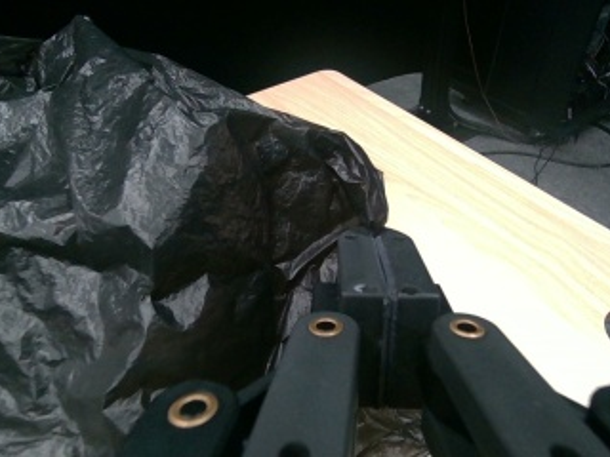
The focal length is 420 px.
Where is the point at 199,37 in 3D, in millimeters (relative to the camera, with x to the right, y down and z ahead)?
(-297, -542, 1187)

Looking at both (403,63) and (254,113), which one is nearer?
(254,113)

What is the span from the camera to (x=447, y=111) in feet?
5.437

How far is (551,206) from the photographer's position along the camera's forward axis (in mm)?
402

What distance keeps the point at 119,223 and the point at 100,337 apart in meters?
0.042

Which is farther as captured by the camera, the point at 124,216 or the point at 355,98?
the point at 355,98

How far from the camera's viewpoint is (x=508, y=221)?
0.392 m

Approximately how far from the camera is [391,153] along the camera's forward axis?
1.607ft

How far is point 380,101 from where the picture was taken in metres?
0.582

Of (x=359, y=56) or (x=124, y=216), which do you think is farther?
(x=359, y=56)

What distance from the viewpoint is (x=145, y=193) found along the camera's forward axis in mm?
166

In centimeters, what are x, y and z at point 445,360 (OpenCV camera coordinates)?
(2.3, 2.2, 6.6)

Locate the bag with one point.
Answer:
(69, 191)

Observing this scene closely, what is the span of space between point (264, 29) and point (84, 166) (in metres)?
1.237

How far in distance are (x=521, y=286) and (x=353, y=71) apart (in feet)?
4.430

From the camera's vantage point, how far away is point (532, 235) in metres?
0.377

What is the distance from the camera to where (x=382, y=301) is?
0.081 metres

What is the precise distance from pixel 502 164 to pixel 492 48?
1.386 ft
